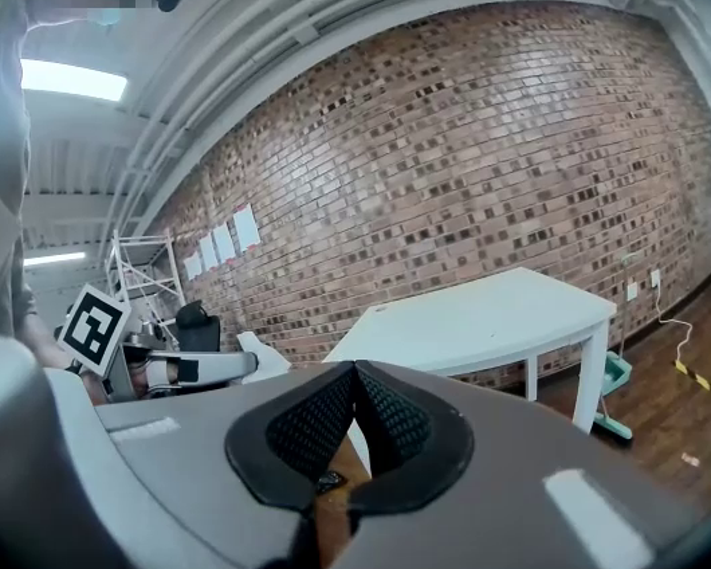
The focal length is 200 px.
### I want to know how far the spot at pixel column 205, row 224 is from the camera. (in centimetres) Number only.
149.7

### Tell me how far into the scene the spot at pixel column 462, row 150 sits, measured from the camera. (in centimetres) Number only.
78.4

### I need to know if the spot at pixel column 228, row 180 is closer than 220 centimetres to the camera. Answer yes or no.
yes

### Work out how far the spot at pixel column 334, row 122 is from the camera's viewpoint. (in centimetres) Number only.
95.8

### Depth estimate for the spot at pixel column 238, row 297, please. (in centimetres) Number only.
148.8

